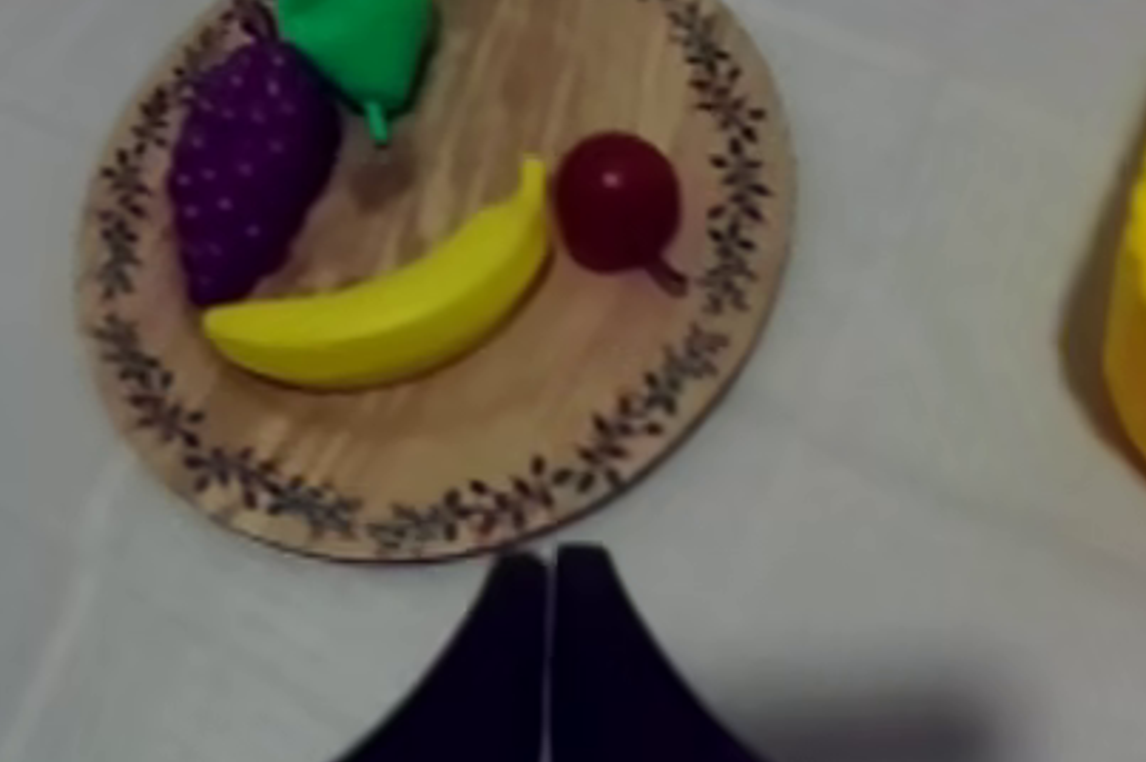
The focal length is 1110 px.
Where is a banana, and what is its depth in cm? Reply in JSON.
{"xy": [373, 331], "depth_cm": 39.4}
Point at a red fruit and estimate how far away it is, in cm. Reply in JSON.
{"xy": [621, 197], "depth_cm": 39.7}
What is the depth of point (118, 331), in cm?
43.6
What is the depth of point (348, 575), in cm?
39.6
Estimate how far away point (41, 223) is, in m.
0.476
